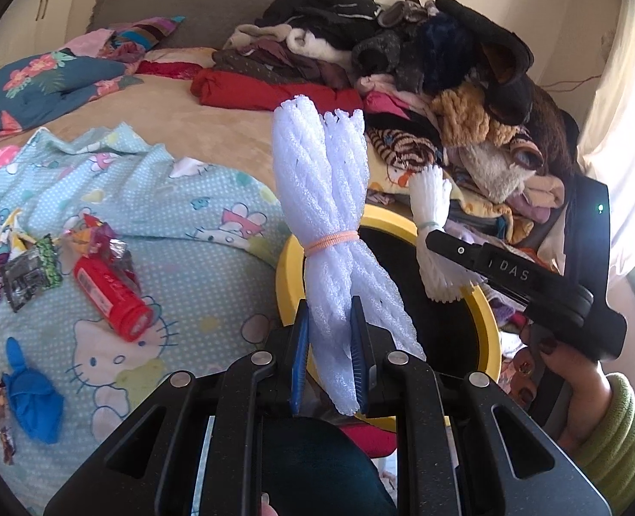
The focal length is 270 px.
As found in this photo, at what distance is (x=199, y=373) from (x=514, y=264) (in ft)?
0.748

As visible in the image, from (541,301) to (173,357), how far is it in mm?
251

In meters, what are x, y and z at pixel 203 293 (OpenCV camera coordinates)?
(-0.101, 0.033, 0.220)

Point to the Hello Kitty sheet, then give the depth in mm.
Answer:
(155, 239), 241 mm

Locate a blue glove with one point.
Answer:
[32,402]

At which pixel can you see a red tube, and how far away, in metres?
(112, 295), 0.158 metres

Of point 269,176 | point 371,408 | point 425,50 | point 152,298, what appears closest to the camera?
point 371,408

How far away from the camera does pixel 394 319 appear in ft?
0.429

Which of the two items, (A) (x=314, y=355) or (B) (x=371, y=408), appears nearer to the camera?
(B) (x=371, y=408)

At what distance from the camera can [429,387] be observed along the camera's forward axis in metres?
0.062

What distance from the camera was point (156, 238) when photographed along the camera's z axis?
0.243 m

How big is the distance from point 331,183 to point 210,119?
0.576 metres

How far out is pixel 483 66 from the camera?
0.520 metres

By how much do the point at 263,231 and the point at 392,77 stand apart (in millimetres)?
707

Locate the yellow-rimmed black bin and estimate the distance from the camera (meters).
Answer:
(289, 265), 0.208 meters

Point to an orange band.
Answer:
(331, 241)

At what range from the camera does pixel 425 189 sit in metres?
0.242

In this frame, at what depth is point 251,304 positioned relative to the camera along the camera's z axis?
0.241 meters

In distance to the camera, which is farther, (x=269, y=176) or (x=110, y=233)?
(x=269, y=176)

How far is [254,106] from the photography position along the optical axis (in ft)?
2.057

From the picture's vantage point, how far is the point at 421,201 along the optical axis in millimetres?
243

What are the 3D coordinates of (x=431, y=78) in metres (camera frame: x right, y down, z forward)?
(0.332, -0.522, 0.592)
